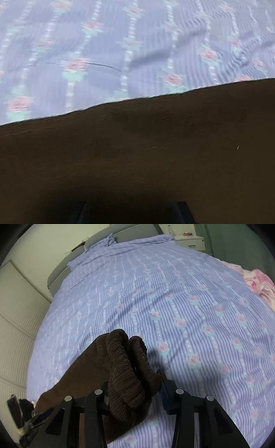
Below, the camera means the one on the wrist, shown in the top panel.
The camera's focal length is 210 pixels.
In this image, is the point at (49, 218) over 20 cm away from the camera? no
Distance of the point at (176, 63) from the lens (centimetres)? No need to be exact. 25 cm
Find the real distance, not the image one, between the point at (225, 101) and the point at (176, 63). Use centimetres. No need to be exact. 8 cm
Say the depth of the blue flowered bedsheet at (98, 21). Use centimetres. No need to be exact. 27 cm
